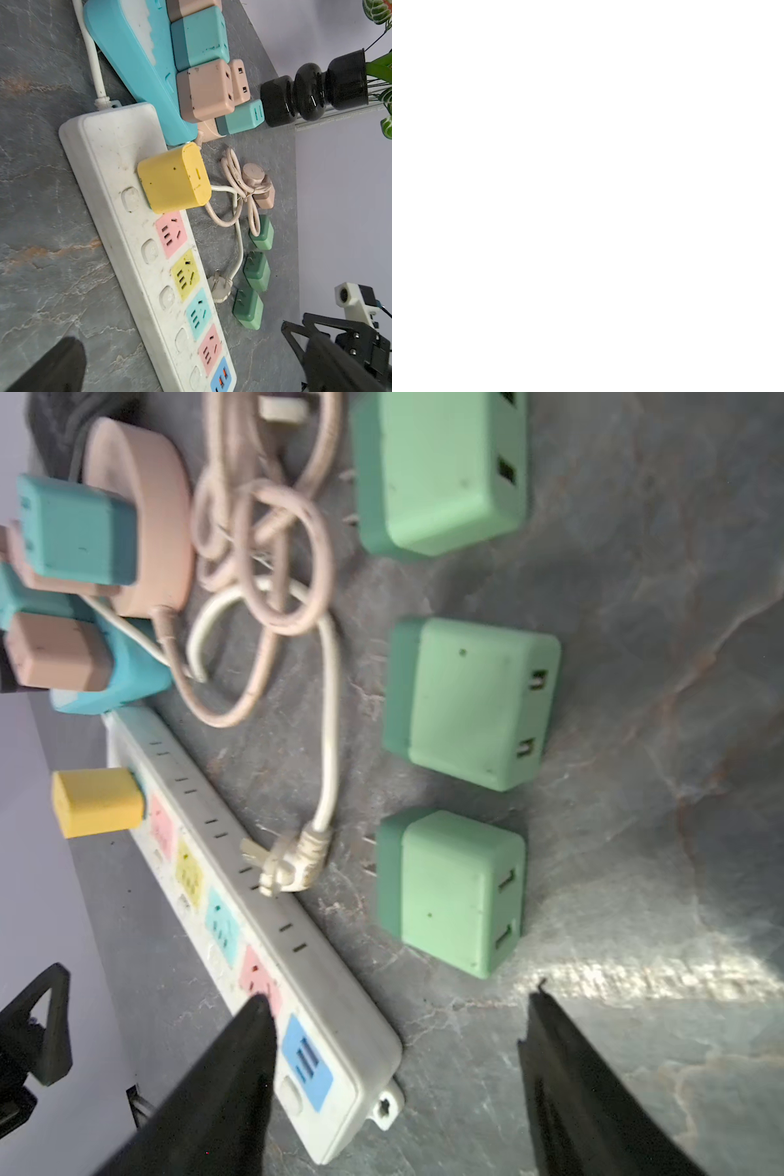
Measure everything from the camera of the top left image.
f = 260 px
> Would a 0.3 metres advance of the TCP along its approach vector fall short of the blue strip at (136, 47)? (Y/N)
N.
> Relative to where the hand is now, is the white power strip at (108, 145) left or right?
left
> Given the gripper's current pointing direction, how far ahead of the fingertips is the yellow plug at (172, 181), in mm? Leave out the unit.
109
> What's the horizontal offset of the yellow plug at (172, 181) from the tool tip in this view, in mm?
left by 12
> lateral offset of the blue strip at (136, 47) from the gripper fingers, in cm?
left by 3.9
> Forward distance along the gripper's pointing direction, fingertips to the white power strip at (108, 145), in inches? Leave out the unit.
4.5
